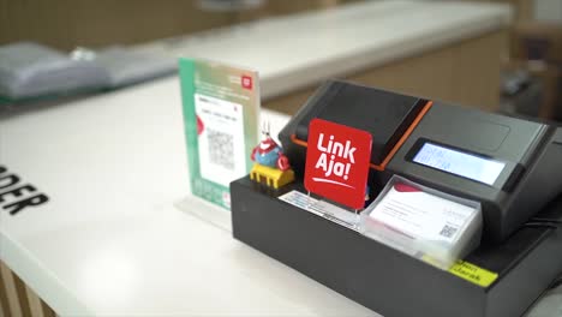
**Question:** Which is farther away in this picture, the green and white sign at <219, 125> or the white business card at <422, 214>?
**Answer:** Looks like the green and white sign.

**Question:** Looking at the picture, what's the actual width of the small figurine at <270, 163>?
**Answer:** I'd say 3.9 cm.

**Question:** How distant is the white business card at <422, 214> from the small figurine at <270, 163>?
**Answer:** About 18.3 cm apart.

**Question:** Distance between the green and white sign at <219, 125> and the printer lcd display at <459, 163> please
**Answer:** The distance is about 29.2 cm.

**Question:** how long the green and white sign at <219, 125> is?
**Answer:** Best guess, 15.7 cm.

